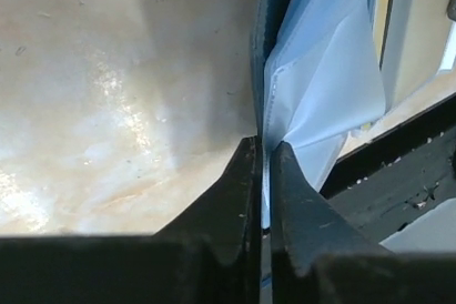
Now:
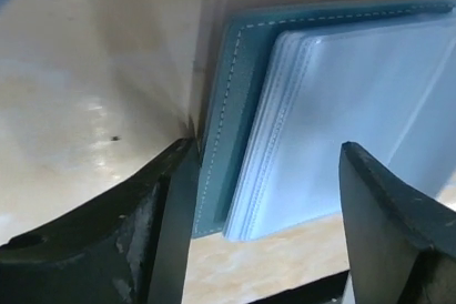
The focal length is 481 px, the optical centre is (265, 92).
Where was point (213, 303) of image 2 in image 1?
hidden
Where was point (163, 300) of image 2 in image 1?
on the gripper
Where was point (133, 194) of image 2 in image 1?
on the gripper
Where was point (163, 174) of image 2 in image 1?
on the gripper
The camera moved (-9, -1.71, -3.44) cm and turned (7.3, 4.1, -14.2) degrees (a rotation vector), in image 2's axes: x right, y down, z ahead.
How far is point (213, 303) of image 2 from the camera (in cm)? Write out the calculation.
Match in image 1: hidden, so can't triangulate
Estimated depth ≈ 24.6 cm
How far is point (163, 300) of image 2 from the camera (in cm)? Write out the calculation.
Match in image 1: it moves with the camera, so can't triangulate
Estimated depth ≈ 9.8 cm
